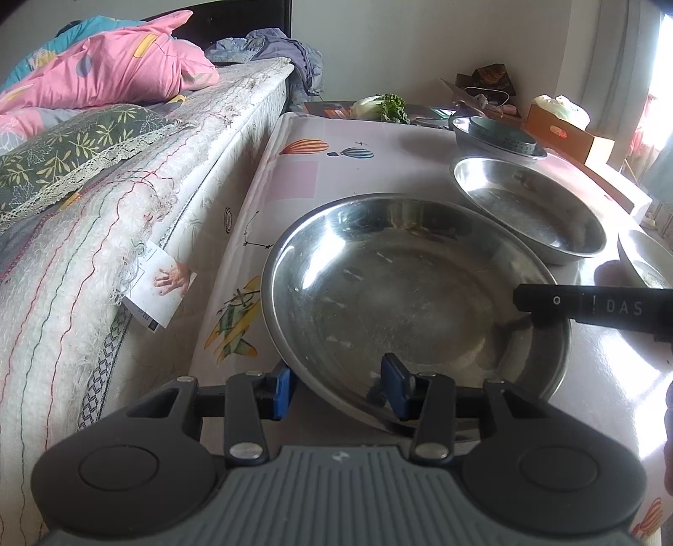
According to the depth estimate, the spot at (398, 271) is 8.3in from the camera.
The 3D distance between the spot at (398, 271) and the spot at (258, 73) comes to 29.5in.
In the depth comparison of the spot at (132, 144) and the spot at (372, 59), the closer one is the spot at (132, 144).
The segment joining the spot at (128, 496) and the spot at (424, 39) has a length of 79.0in.
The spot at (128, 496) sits 1.5in from the camera.
